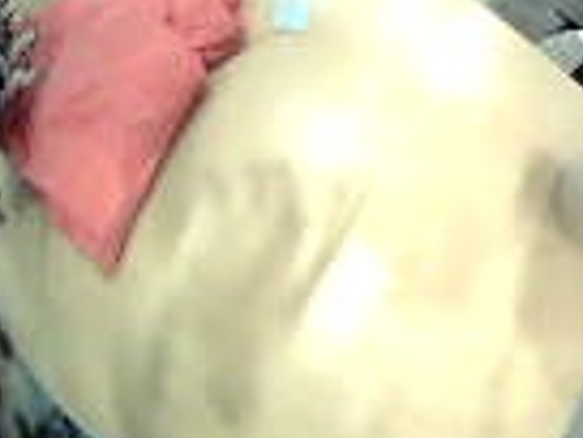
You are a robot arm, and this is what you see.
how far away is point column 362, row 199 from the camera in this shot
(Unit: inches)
about 13.6 in

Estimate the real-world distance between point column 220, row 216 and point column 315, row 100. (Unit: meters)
about 0.150 m

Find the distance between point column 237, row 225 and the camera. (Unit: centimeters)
about 36.1 cm

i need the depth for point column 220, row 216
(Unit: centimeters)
about 36.3 cm

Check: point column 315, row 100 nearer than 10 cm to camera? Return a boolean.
false

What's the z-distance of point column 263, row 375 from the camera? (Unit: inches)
about 14.4 in

